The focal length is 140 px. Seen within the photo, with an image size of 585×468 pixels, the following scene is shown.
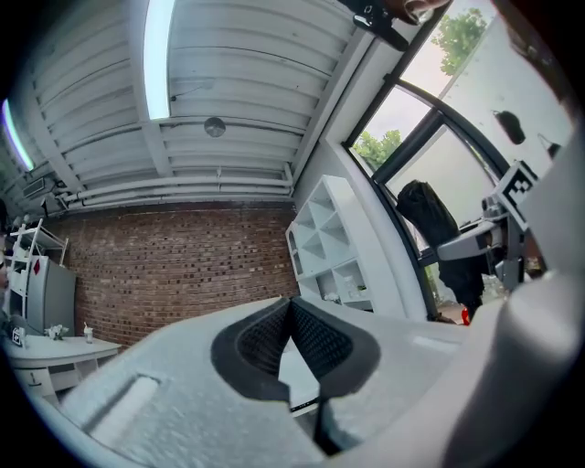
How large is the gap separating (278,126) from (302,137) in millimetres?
384

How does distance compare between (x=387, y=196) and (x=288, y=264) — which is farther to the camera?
(x=288, y=264)

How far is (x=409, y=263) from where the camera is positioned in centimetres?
88.3

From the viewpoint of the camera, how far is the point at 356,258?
748 millimetres

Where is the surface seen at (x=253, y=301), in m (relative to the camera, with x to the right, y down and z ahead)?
(-0.424, 0.774, 1.414)

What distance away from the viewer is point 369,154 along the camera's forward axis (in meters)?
1.284

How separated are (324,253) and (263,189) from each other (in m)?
1.157

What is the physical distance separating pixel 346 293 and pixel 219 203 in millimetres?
1895

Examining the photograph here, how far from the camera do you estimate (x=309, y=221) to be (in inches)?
63.75

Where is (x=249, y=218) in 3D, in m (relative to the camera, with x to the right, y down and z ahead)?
(-0.594, -0.183, 1.868)

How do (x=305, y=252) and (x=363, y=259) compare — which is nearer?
(x=363, y=259)

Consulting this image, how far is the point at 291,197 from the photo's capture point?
2.332 m

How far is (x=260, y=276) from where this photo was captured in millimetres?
1565

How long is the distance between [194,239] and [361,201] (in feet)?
6.060

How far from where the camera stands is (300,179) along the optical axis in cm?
207.9

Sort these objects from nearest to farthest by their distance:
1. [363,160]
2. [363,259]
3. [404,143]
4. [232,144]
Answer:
[363,259], [404,143], [363,160], [232,144]

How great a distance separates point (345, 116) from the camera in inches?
47.18
